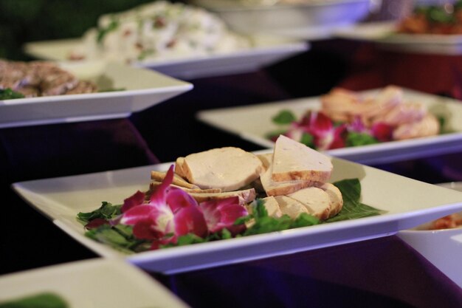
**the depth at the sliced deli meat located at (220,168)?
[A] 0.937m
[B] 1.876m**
A

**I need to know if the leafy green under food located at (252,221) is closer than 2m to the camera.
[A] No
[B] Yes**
B

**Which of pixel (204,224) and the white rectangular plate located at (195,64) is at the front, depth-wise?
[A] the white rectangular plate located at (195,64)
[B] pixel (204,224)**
B

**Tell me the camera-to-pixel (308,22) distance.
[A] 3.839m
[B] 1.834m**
B

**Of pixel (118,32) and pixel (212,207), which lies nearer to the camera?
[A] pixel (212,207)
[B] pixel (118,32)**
A

